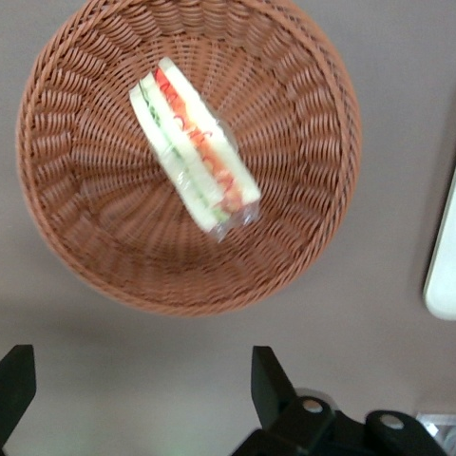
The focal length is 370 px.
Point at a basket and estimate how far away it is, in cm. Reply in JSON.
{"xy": [106, 208], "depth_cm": 37.3}
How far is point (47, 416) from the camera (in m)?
0.497
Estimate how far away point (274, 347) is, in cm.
44.2
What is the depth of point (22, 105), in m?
0.297
